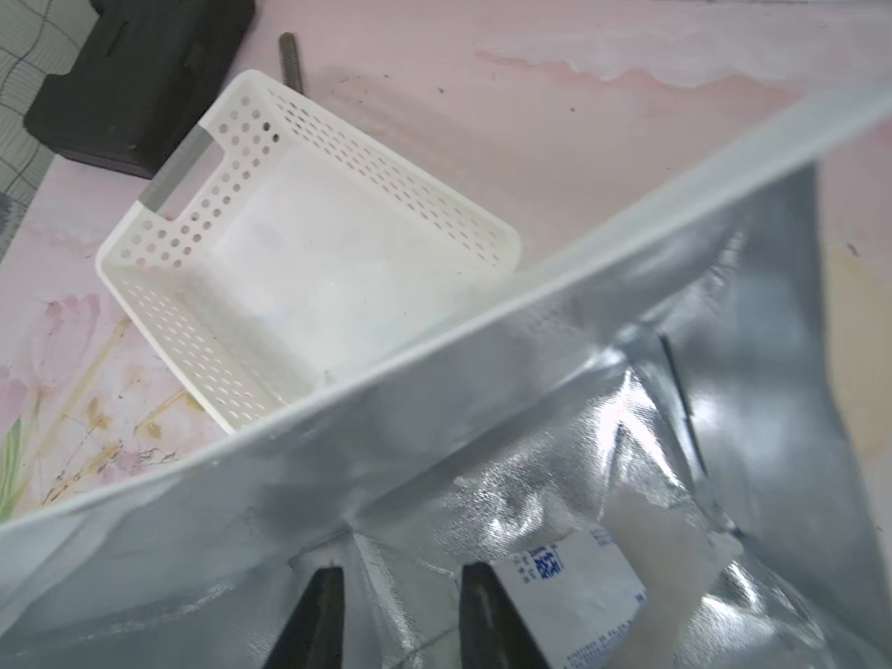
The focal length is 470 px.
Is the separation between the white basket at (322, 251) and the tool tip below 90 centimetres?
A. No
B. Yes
B. Yes
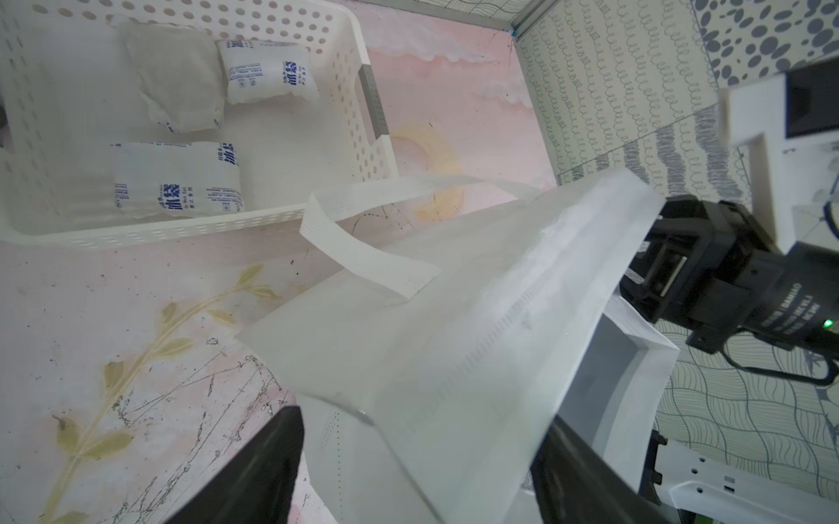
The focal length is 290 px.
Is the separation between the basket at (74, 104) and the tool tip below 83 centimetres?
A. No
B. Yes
B. Yes
